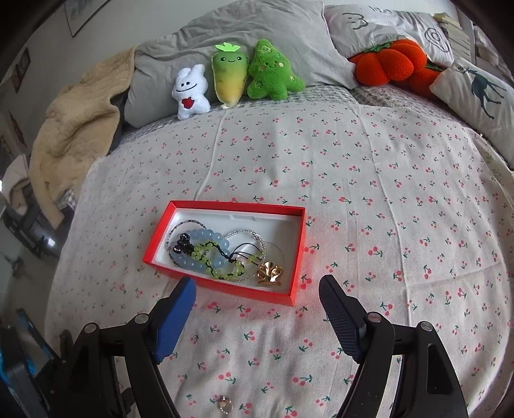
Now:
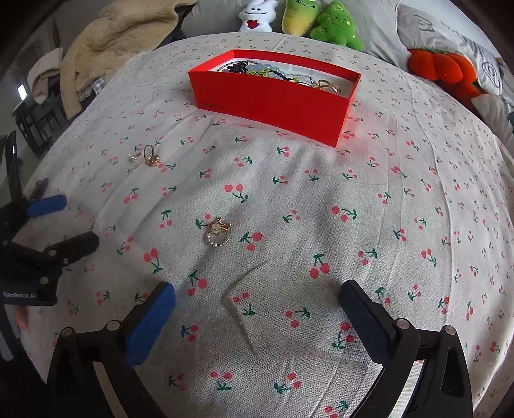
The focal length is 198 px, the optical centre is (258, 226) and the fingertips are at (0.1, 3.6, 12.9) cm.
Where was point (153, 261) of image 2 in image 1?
out of view
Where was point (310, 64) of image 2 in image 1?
[249, 207]
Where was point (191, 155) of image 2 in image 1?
[184, 343]
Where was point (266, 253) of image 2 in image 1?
[255, 414]
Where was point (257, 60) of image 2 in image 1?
[198, 215]
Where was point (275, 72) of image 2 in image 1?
[218, 248]
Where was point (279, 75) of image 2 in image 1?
[222, 254]
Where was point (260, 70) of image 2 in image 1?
[203, 243]
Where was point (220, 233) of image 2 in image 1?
[227, 405]
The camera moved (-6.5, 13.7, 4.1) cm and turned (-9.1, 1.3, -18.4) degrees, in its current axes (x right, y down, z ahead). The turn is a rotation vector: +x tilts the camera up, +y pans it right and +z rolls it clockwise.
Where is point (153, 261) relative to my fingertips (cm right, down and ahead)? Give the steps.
Same point in image 1: out of view, so can't triangulate
Depth by eye ≈ 11.3 cm
Right of the camera ≈ -6.7 cm
Down from the camera ≈ 2.3 cm
From the fingertips = (right, down, depth) - fingertips = (-6.7, 2.3, 11.3) - (0.1, 3.6, 12.9) = (-6.8, -1.3, -1.6) cm
Is that point where the fingertips would close? no
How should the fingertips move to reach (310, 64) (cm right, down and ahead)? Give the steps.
Same point in image 1: (249, 207)
Lens distortion: too large to triangulate
Depth by eye ≈ 17.2 cm
Right of the camera ≈ 6.2 cm
Down from the camera ≈ -19.3 cm
From the fingertips = (right, down, depth) - fingertips = (6.2, -19.3, 17.2) - (0.1, 3.6, 12.9) = (6.1, -22.9, 4.3) cm
Is that point where the fingertips would close? no
